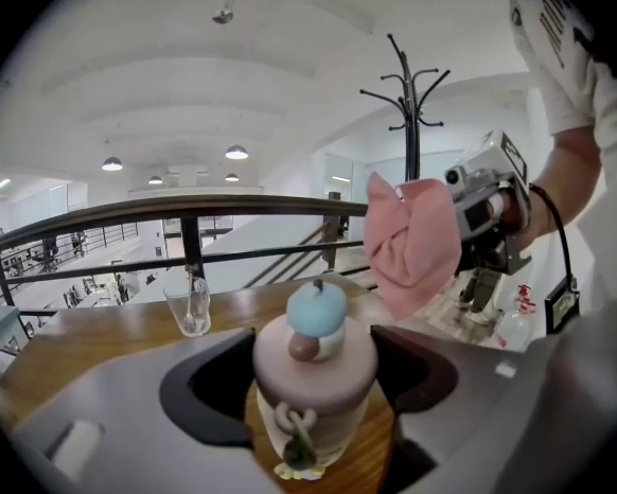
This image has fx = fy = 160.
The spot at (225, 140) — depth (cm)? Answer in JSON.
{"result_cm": 407.5}
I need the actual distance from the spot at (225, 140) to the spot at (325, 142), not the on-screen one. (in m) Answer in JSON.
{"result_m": 3.614}
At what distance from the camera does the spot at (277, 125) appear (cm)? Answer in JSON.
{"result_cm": 371.4}
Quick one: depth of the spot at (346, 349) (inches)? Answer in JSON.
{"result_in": 3.4}
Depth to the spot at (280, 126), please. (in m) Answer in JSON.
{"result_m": 3.623}
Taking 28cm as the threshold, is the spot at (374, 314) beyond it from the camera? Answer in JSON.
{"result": true}
